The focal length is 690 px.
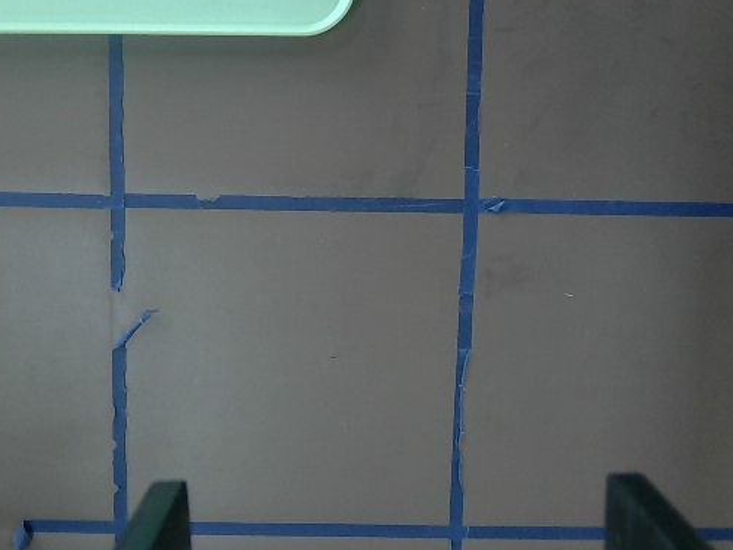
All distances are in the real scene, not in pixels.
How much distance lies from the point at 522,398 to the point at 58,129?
1.222ft

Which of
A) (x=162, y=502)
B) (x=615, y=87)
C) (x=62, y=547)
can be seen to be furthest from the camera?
(x=62, y=547)

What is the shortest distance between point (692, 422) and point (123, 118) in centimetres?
45.3

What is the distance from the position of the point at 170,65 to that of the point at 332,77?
0.11 meters

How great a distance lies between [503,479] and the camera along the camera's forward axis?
50.4cm

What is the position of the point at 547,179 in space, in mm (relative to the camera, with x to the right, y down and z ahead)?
(124, -66, 473)

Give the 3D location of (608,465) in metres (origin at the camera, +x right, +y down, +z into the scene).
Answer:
(0.174, 0.137, 0.506)

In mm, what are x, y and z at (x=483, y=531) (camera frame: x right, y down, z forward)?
(84, 186, 509)

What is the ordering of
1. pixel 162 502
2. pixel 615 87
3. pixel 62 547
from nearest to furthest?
pixel 162 502 → pixel 615 87 → pixel 62 547

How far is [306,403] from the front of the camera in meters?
0.49

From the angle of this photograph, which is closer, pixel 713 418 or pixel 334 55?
pixel 334 55

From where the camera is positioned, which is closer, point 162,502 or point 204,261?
point 162,502

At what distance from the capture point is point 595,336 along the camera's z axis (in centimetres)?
49.1

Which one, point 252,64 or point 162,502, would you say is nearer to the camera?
point 162,502

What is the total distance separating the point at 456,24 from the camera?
454 mm

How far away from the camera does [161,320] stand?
475 millimetres

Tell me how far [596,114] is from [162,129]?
11.59 inches

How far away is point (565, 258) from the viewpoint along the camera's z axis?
18.96 inches

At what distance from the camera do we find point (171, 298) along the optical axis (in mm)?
473

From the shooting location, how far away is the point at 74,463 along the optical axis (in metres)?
0.49

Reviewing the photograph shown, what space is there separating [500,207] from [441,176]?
46 millimetres

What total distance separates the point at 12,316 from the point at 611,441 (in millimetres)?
433

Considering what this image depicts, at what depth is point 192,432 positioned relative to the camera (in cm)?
48.8
